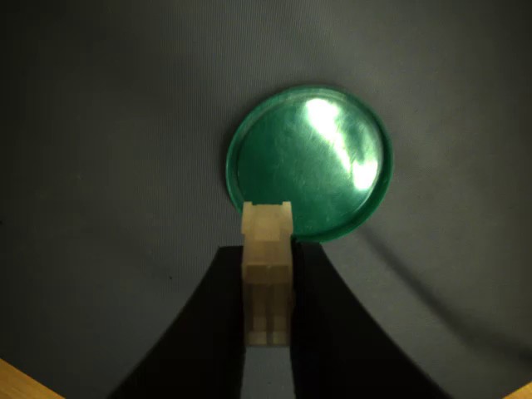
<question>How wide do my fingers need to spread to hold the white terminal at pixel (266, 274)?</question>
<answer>1.0 cm.</answer>
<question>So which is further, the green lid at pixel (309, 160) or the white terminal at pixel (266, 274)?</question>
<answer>The green lid.</answer>
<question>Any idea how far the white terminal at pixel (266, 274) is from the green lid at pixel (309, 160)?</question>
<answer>20.5 cm.</answer>
